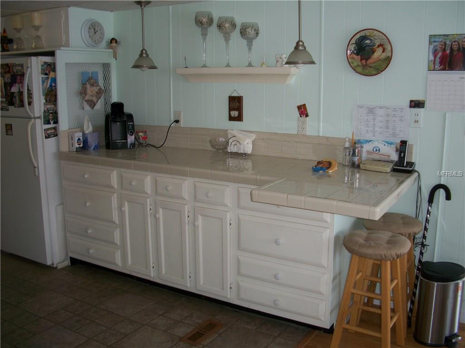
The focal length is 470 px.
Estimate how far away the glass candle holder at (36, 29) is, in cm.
376.0
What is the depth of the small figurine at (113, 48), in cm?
378.2
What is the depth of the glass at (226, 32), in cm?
319.5
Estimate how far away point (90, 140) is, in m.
3.66
